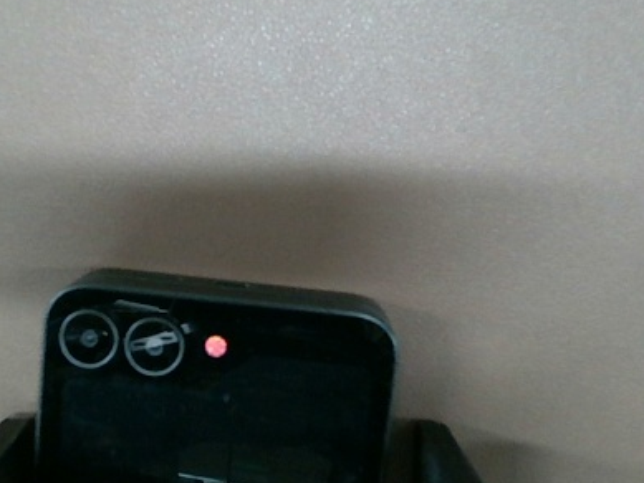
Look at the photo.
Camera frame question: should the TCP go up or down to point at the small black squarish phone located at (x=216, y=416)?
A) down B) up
B
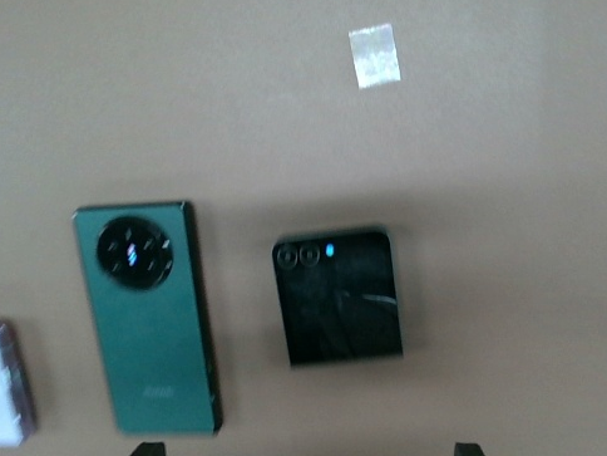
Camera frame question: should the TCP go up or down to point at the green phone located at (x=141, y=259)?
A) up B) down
A
